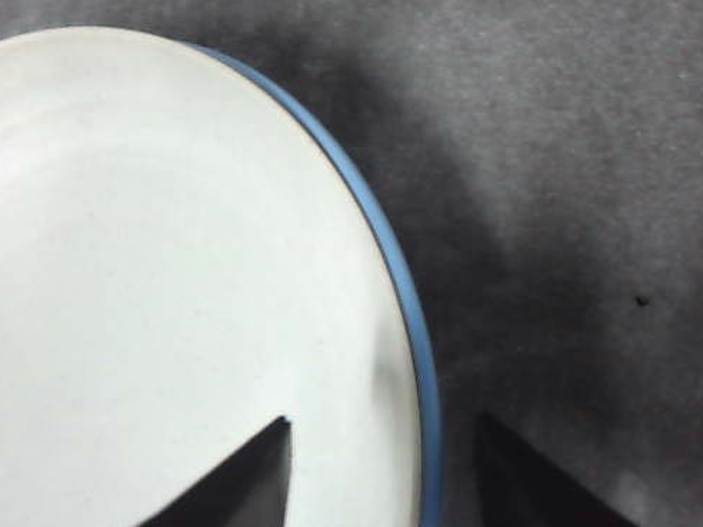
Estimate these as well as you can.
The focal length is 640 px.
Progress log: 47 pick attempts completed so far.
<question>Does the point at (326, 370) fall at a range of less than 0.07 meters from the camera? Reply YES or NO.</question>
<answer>NO</answer>
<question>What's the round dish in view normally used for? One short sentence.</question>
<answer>It's normally used for serving food.</answer>
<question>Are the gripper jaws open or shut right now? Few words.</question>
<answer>Open, jaws apart</answer>
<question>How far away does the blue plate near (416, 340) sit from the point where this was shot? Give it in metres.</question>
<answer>0.121 meters</answer>
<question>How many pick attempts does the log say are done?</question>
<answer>47 pick attempts</answer>
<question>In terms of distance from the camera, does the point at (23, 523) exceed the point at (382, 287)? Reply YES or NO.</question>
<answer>YES</answer>
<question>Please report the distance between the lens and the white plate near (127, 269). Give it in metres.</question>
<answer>0.180 meters</answer>
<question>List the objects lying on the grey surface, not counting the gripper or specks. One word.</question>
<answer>Plate</answer>
